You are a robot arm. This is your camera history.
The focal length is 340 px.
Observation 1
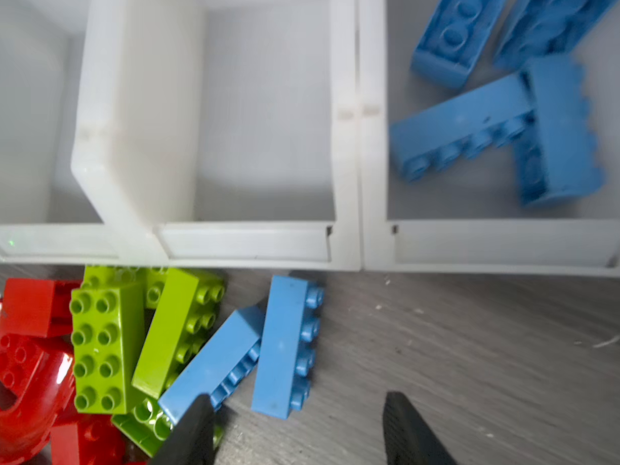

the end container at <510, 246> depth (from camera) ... 5.8 inches.
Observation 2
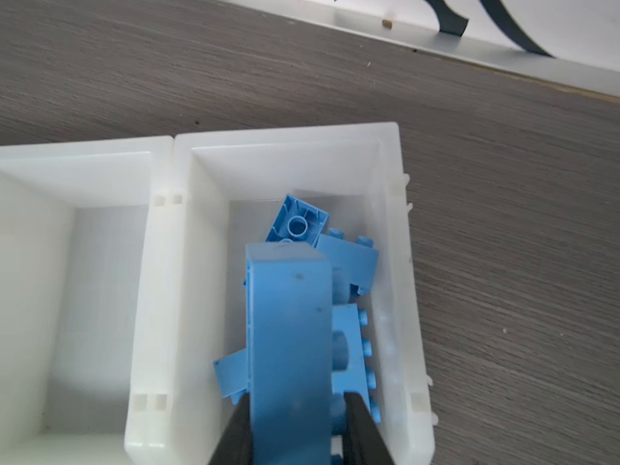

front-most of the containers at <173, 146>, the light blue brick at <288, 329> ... The light blue brick.
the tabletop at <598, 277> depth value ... 9.1 inches.
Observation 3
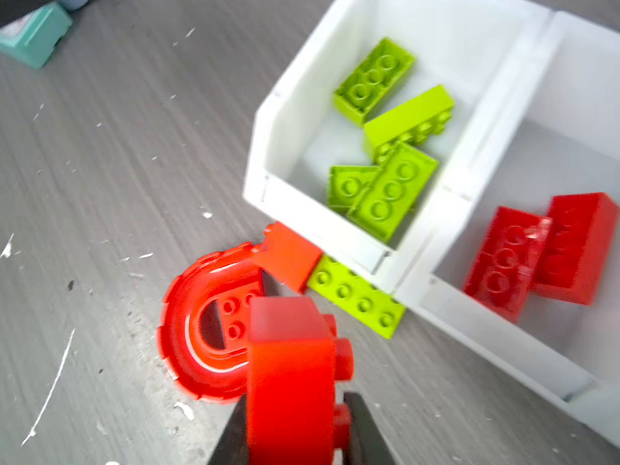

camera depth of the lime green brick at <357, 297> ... 9.1 inches.
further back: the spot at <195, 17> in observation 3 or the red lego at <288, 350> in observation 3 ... The spot at <195, 17> in observation 3.
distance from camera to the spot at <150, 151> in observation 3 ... 11.6 inches.
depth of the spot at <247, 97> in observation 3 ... 11.7 inches.
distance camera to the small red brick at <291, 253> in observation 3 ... 9.1 inches.
